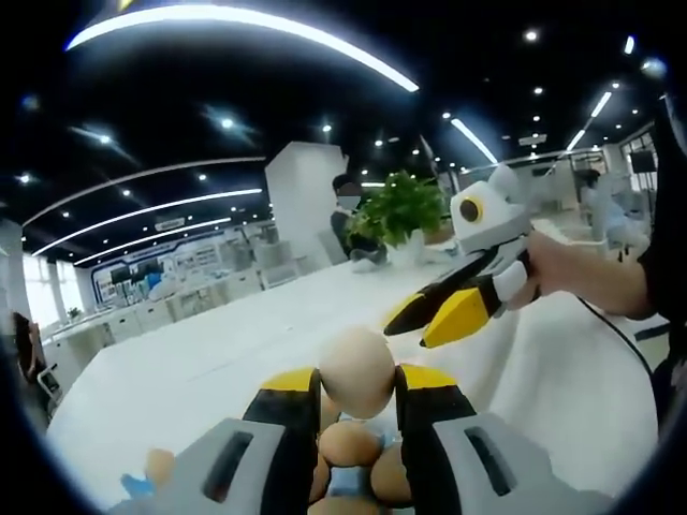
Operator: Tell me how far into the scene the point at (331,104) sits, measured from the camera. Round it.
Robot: around 2.8 meters
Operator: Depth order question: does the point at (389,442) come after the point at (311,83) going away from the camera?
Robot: nope
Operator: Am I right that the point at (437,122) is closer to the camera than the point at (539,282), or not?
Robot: nope
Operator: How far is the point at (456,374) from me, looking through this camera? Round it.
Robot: around 0.2 meters
